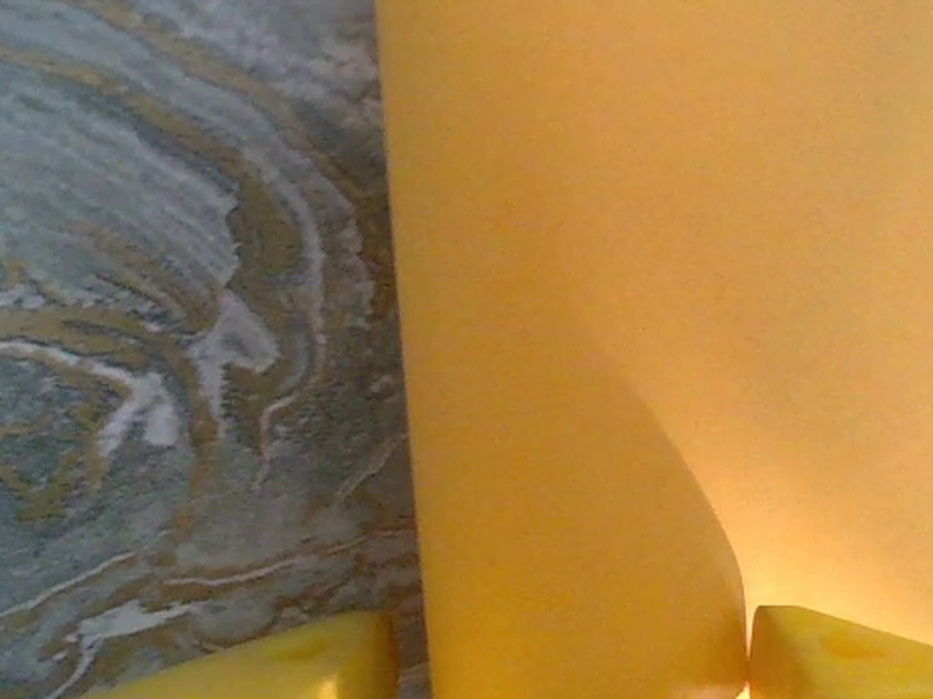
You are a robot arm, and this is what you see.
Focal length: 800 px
Before grasping the orange-yellow paper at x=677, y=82, should you move the gripper right? Answer yes or no.
Answer: Yes
Which way, up or down in the wrist camera picture, should the jaws move so they point straight at the orange-yellow paper?
Answer: up
gripper pushed 0.05 m where it points... still short of the orange-yellow paper? Answer yes or no.
Answer: No
